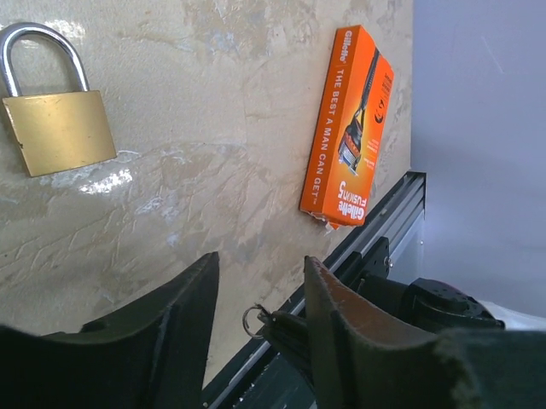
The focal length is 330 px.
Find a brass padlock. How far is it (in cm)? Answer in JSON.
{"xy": [58, 132], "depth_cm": 13.4}
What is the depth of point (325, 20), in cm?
29.4
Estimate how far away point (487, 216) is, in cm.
56.9
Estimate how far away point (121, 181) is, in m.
0.173
